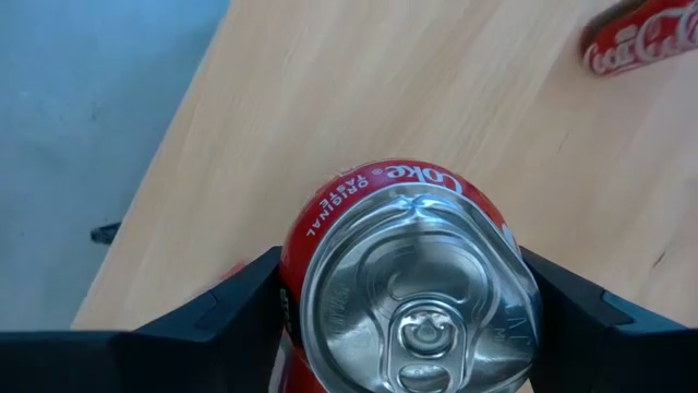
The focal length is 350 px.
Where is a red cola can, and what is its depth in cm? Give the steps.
Position in the image: (410, 298)
Edge pixels: (280, 276), (531, 276)
Span in pixels = 531 - 280 = 251 px
Physical span: about 5.7 cm
Depth = focal length * physical span / span in pixels = 350 * 5.7 / 251 = 7.9 cm
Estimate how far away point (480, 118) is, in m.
0.226
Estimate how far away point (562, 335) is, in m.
0.068
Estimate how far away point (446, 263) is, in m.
0.073
